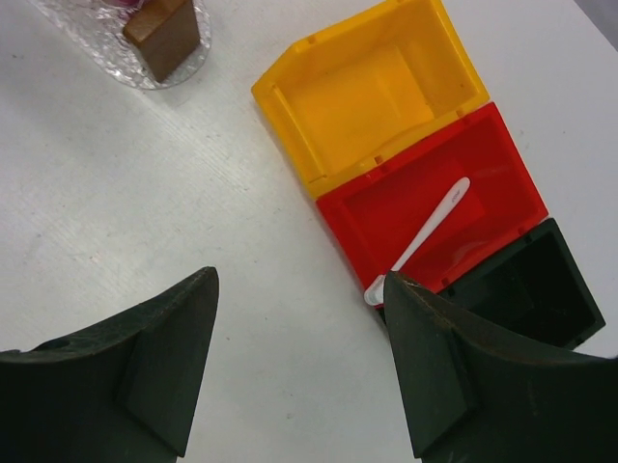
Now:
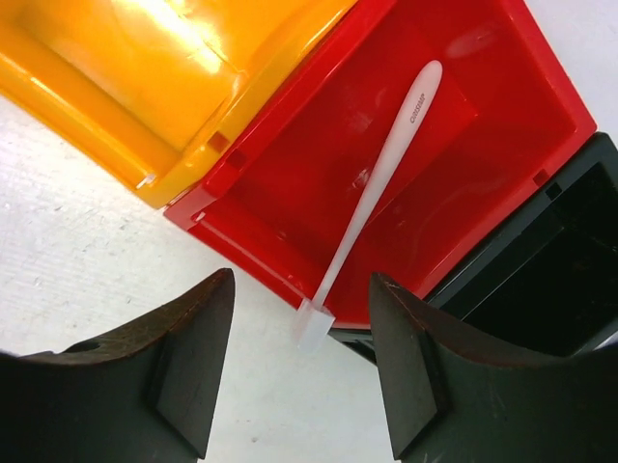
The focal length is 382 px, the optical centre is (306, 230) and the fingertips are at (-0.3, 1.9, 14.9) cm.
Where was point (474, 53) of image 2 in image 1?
[489, 172]
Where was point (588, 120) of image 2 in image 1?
[544, 208]
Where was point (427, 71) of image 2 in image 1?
[462, 181]
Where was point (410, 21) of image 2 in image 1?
[457, 155]
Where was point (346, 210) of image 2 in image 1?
[408, 234]
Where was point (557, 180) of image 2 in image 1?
[530, 235]
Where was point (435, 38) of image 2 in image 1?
[468, 165]
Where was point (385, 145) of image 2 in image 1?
[437, 207]
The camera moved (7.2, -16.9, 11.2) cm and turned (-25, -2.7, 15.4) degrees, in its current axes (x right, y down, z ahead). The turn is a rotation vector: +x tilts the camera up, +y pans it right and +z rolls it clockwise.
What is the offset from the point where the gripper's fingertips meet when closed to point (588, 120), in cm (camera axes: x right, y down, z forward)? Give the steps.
In image 1: (544, 208)
Lens distortion: small
Corrected for the turn = (544, 208) rotated by (25, 2.7, -15.4) degrees = (573, -63)
Parallax in y = -63 - 120 = -183 px
Pixels from centre = -63 - 230 = -293 px
Depth = (focal length * move down - pixels from centre * move ahead) / parallax = (382 * (-16.9) - (-293) * 11.2) / (-183) = (-6455.8 - (-3281.6)) / (-183) = -3174.2 / (-183) = 17.3 cm
Right of the camera ~ 12.9 cm
Down from the camera ~ -5.1 cm
From the fingertips = (right, down, depth) - fingertips = (12.9, -5.1, 17.3) - (-0.3, 1.9, 14.9) = (13.2, -7.0, 2.4) cm
Between the fingers? no
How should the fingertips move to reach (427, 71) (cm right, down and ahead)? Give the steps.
In image 1: (462, 181)
Lens distortion: small
Corrected for the turn = (462, 181) rotated by (25, 2.7, -15.4) degrees = (469, -70)
Parallax in y = -70 - 71 = -141 px
Pixels from centre = -70 - 230 = -300 px
Depth = (focal length * move down - pixels from centre * move ahead) / parallax = (382 * (-16.9) - (-300) * 11.2) / (-141) = (-6455.8 - (-3360)) / (-141) = -3095.8 / (-141) = 22.0 cm
Right of the camera = (x - centre x) * depth / focal length = (427 - 306) * 22.0 / 382 = 7.0 cm
Down from the camera = (y - centre y) * depth / focal length = (71 - 230) * 22.0 / 382 = -9.2 cm
From the fingertips = (right, down, depth) - fingertips = (7.0, -9.2, 22.0) - (-0.3, 1.9, 14.9) = (7.3, -11.1, 7.1) cm
Between the fingers? no
